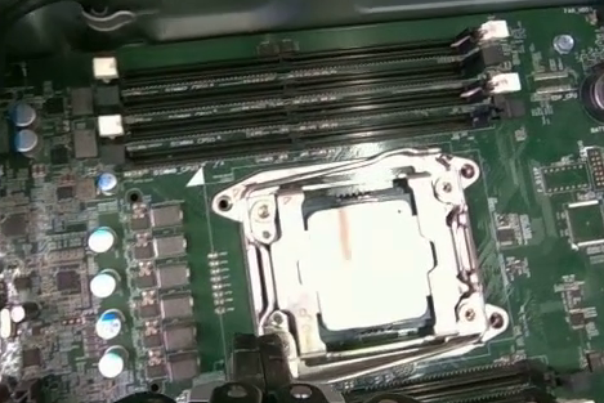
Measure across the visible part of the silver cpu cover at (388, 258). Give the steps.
Real span ~ 8.3 cm
Endpoints: (251, 285), (472, 243)
Span in pixels = sqrt((472 - 251)**2 + (285 - 243)**2) = 225 px
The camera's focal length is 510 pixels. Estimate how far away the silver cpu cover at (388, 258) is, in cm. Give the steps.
Distance from the camera = focal length * real span / span in pixels = 510 * 8.3 / 225 = 18.8 cm
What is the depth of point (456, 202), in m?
0.188
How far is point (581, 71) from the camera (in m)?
0.206
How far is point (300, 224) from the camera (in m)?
0.181
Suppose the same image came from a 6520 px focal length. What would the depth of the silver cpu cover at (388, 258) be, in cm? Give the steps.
Distance from the camera = focal length * real span / span in pixels = 6520 * 8.3 / 225 = 240.5 cm
